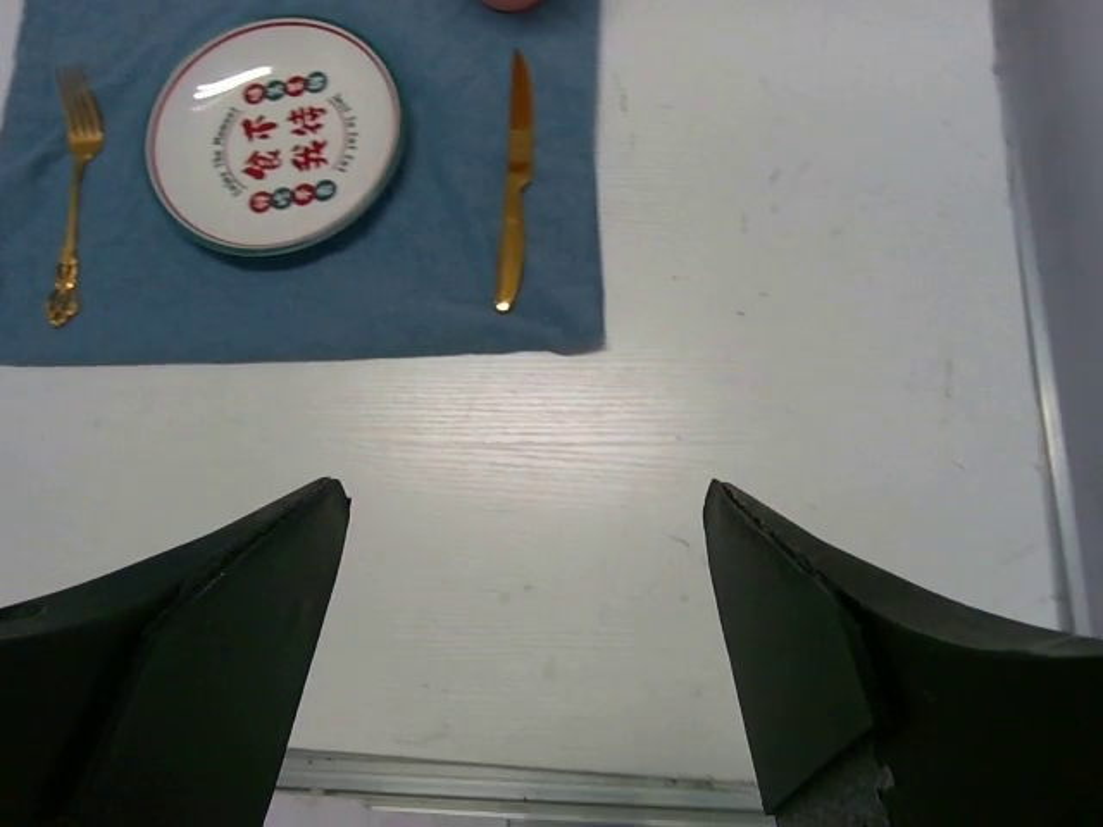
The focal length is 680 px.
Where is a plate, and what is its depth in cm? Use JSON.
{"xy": [273, 136], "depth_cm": 51.2}
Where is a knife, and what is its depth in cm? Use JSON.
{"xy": [523, 130], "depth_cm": 50.3}
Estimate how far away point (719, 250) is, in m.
0.477
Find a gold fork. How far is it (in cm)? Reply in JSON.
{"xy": [81, 112], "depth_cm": 53.0}
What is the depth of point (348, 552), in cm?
44.8
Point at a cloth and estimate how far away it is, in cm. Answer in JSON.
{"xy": [400, 285], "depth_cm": 48.2}
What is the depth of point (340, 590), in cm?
44.3
